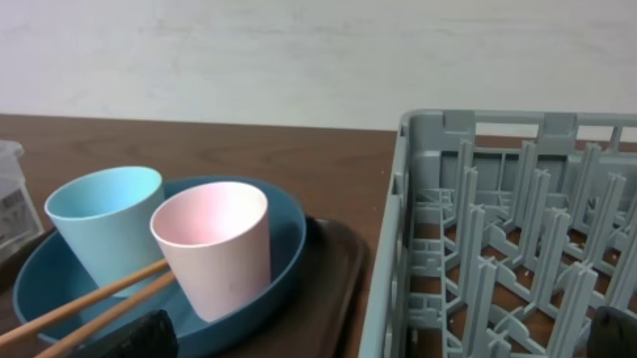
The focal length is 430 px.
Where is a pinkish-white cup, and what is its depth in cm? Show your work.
Position in the image: (209, 224)
Opposite edges: (195, 187), (252, 298)
Apparent size = √((252 - 195)² + (298 - 187)²) = 125 px
True size ≈ 9.1 cm
Distance from the camera = focal length × true size / apparent size = 430 × 9.1 / 125 = 31.3 cm
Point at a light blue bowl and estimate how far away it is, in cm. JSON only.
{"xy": [54, 281], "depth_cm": 31.2}
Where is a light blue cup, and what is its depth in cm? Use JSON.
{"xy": [109, 222], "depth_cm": 28.1}
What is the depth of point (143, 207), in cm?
29.4
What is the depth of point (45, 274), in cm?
30.6
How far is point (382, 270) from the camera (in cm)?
21.3
